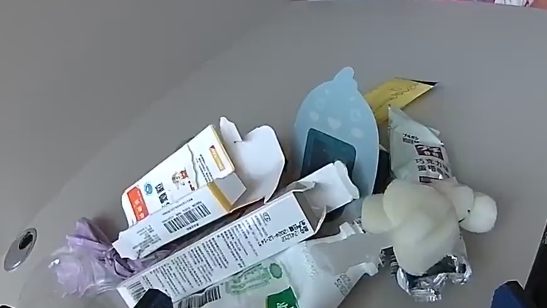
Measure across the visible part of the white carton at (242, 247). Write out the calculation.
True size: about 2.7 cm
Edge pixels: (228, 224), (252, 264)
Size in the image = sqrt((252 - 228)^2 + (264 - 224)^2) = 47 px
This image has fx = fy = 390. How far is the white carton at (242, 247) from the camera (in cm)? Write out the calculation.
Depth = focal length * true size / size in the image = 390 * 2.7 / 47 = 22.4 cm
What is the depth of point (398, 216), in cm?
18.4
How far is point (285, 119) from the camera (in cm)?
36.9
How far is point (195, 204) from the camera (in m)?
0.22
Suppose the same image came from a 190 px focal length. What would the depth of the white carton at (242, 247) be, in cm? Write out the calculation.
Depth = focal length * true size / size in the image = 190 * 2.7 / 47 = 10.9 cm
